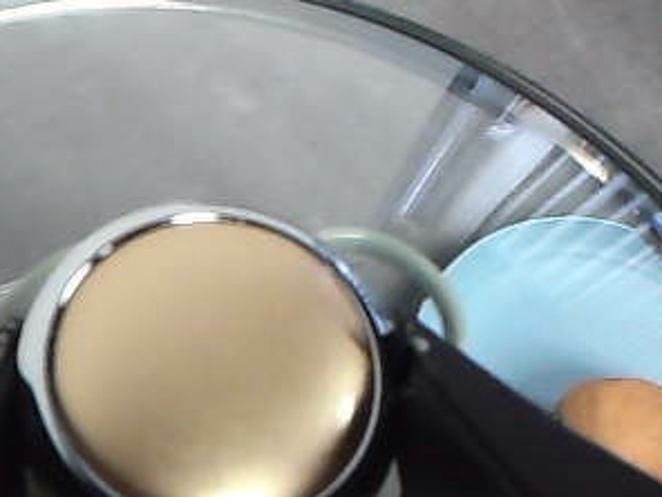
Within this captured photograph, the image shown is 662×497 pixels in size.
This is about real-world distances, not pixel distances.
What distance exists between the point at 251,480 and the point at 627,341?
424 millimetres

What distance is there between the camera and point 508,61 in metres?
0.581

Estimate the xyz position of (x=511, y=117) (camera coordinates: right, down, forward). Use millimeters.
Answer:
(39, -28, 223)

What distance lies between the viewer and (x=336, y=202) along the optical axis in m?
0.507

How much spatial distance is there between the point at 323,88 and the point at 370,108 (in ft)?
0.087

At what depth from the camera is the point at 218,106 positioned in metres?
0.510

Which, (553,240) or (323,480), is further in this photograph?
(553,240)

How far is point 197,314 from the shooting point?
0.111 meters

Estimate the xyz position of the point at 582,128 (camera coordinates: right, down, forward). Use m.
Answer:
(0.046, -0.022, 0.194)

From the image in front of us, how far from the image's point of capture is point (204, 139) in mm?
502

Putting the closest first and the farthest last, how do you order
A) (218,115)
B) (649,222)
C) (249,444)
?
(249,444) < (649,222) < (218,115)

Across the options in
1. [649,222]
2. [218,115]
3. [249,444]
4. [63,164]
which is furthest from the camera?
[218,115]

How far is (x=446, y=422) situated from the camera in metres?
0.105

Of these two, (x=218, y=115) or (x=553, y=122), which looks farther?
(x=218, y=115)

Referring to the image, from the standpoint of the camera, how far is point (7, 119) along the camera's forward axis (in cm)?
47.3

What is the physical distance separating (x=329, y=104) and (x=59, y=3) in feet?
1.088

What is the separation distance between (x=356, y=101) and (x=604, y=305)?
0.156 meters

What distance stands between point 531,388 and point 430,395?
1.254 feet

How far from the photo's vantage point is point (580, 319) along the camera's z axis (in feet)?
1.652

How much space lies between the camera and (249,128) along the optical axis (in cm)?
51.1

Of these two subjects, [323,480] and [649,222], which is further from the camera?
[649,222]

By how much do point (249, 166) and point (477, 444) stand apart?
41.3cm

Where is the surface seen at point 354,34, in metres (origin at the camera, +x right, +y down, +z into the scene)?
(0.005, -0.044, 0.206)
